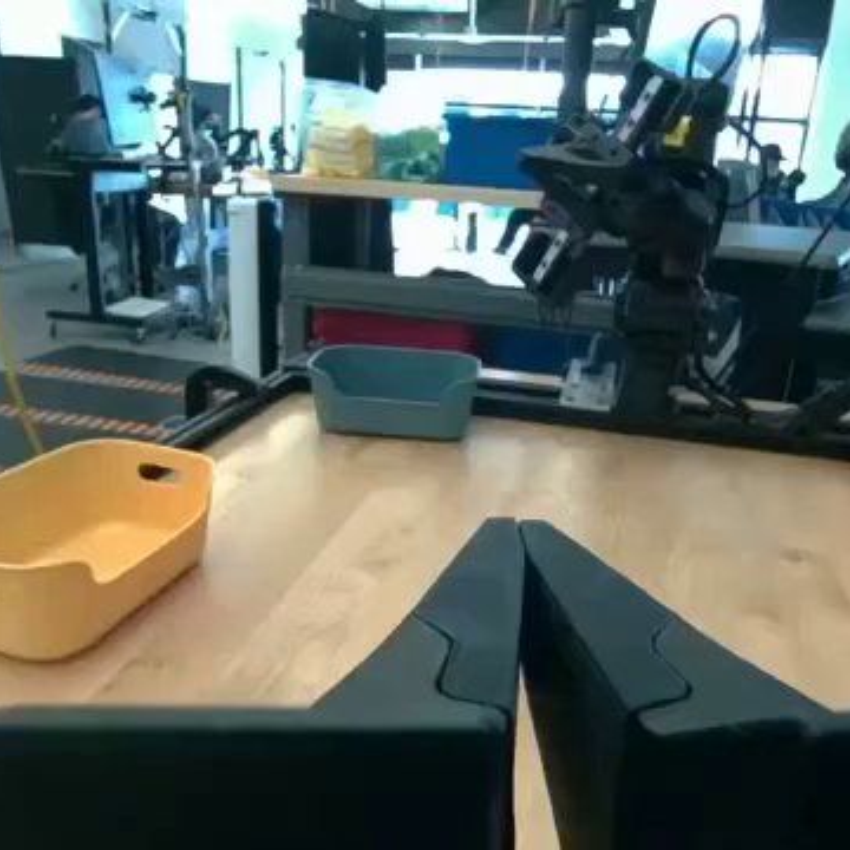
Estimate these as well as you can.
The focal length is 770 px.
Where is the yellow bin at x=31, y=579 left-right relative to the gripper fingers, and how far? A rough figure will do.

0.20m to the left

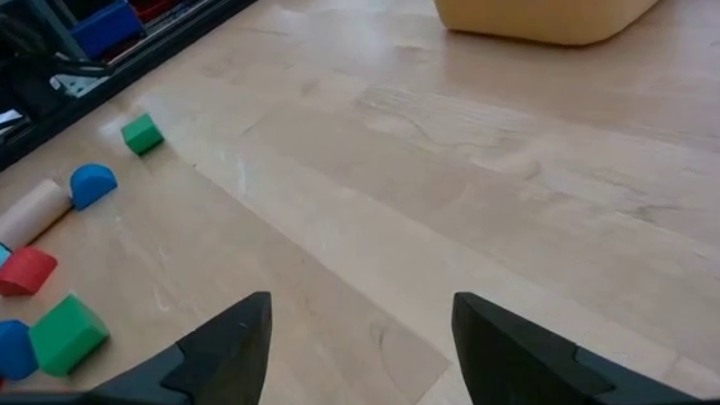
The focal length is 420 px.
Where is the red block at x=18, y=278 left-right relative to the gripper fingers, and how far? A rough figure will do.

0.22m to the left

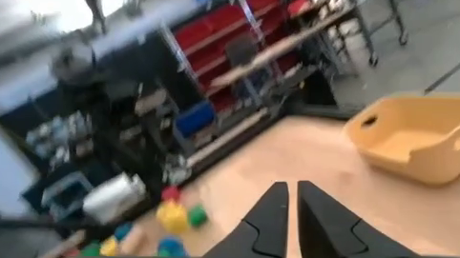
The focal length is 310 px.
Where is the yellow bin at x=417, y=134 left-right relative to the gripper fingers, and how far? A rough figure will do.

0.21m to the right

